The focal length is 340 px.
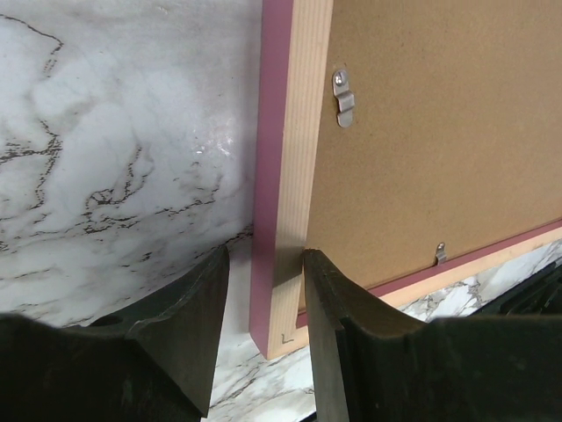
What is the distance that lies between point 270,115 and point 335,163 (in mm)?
41

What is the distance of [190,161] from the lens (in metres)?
0.13

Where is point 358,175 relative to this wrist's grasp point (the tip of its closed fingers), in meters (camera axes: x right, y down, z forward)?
(0.042, -0.037, 0.012)

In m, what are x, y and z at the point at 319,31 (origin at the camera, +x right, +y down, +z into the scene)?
(0.012, -0.060, 0.111)

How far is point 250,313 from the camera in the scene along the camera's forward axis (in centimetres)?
17.2

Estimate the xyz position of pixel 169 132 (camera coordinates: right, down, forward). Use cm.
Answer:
(-4.0, -2.9, 11.9)

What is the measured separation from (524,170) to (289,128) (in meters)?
0.21

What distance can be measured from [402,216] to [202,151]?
11.7 cm

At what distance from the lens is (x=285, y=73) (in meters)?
0.11

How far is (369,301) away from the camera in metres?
0.09

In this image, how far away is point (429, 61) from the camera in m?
0.16

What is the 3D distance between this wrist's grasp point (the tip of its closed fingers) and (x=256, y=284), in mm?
17

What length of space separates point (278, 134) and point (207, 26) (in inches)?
1.63

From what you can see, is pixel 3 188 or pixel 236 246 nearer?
pixel 3 188

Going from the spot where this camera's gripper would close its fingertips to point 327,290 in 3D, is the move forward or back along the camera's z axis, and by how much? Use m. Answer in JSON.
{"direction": "back", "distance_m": 0.054}

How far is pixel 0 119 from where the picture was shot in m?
0.10

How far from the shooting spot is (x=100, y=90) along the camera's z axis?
104mm

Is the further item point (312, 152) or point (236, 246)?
point (236, 246)

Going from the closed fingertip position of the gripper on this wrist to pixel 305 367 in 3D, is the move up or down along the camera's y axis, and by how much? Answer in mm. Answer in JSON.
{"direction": "down", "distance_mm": 80}

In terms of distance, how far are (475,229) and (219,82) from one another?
20.2 cm

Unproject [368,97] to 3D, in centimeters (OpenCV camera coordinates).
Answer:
(3.6, -5.0, 14.6)

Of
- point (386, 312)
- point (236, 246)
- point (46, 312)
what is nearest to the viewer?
point (386, 312)

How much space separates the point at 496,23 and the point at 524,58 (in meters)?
0.04

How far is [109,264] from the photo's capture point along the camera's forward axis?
0.13m

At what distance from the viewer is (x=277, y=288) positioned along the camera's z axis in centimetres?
14.9

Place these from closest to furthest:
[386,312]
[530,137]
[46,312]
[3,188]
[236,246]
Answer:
[386,312], [3,188], [46,312], [236,246], [530,137]

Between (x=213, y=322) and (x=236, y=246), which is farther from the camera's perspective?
(x=236, y=246)
